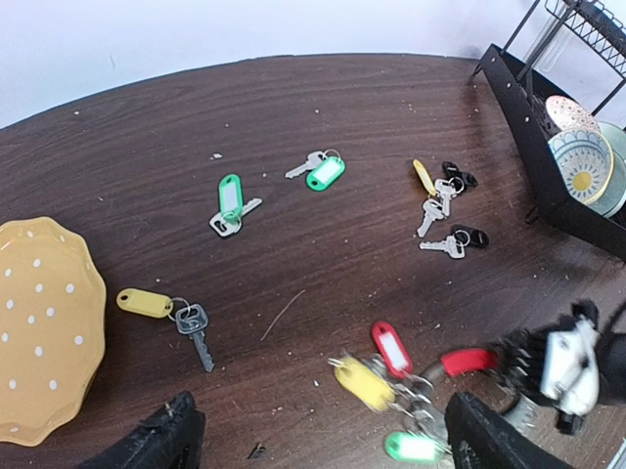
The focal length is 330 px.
Operator: Pushing it away from the image centre, which direction does the silver key seen at (192, 319) go: left or right?
Robot: left
Operator: After mirroring the image top-to-bottom, is the yellow plate seen at (53, 292) on the left or right side?
Robot: left
Operator: In photo terms, if a rope tied to the silver key seen at (192, 319) is pulled rightwards, does the silver key seen at (192, 319) move away from the centre or toward the centre?
Robot: toward the centre
